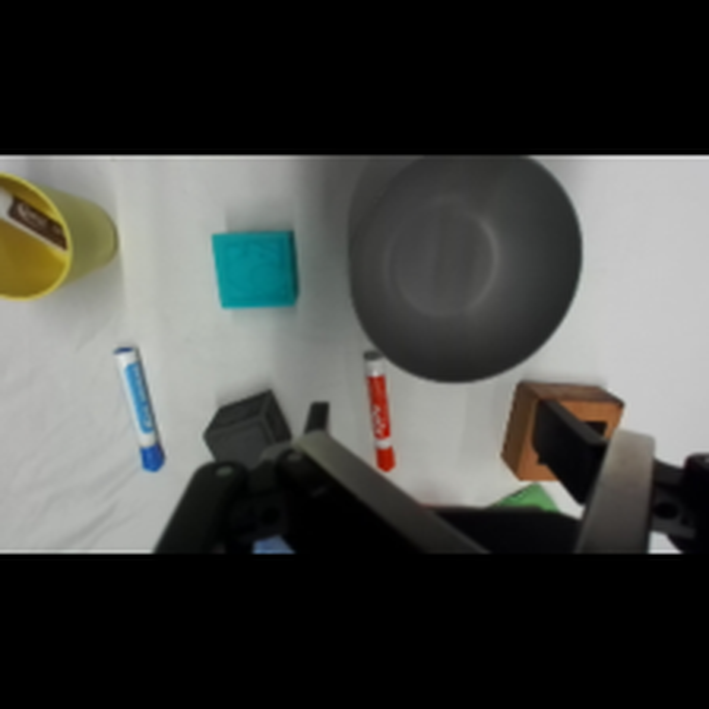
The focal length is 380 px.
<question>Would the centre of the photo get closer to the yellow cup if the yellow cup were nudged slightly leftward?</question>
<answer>No.</answer>
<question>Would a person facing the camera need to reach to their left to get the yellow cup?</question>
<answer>No.</answer>
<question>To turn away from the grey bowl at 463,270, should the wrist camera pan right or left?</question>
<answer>Left.</answer>
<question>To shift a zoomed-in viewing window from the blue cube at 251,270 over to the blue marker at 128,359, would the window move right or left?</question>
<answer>Left.</answer>
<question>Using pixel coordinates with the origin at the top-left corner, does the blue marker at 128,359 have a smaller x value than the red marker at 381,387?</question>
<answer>Yes.</answer>
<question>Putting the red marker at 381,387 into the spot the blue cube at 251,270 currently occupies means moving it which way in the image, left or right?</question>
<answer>Left.</answer>
